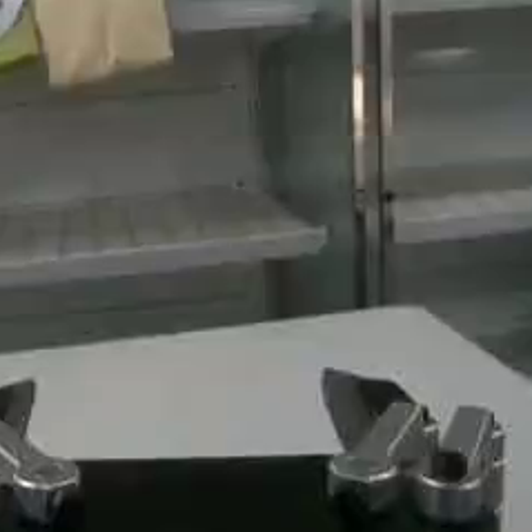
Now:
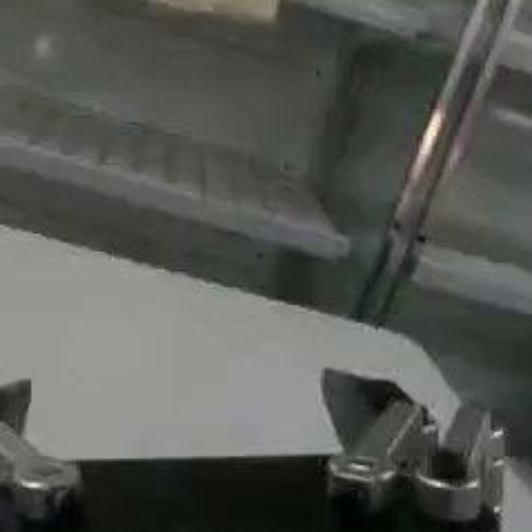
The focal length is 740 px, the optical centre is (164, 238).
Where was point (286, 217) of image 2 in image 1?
[257, 231]
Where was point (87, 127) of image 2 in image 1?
[40, 222]
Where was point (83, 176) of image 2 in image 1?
[53, 270]
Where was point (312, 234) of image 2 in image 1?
[287, 238]
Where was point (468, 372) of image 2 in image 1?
[487, 302]
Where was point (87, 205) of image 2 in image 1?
[69, 294]
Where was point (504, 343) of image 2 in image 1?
[507, 266]
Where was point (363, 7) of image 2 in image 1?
[249, 13]
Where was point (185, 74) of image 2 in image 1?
[112, 136]
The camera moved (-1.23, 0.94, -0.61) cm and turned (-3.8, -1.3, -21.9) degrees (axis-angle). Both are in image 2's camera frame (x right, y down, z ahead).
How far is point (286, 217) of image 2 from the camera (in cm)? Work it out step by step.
Match in image 1: (257, 231)
Lens distortion: small
Without the rotation = (257, 231) rotated by (3.8, 1.3, 21.9) degrees = (279, 221)
Disparity in x = 279 - 286 = -7 px, too small to triangulate
Estimated depth: about 122.8 cm
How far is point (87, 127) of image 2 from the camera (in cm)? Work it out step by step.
Match in image 1: (40, 222)
Lens distortion: small
Without the rotation = (40, 222) rotated by (3.8, 1.3, 21.9) degrees = (80, 132)
Disparity in x = 80 - 87 = -7 px, too small to triangulate
Estimated depth: about 137.2 cm
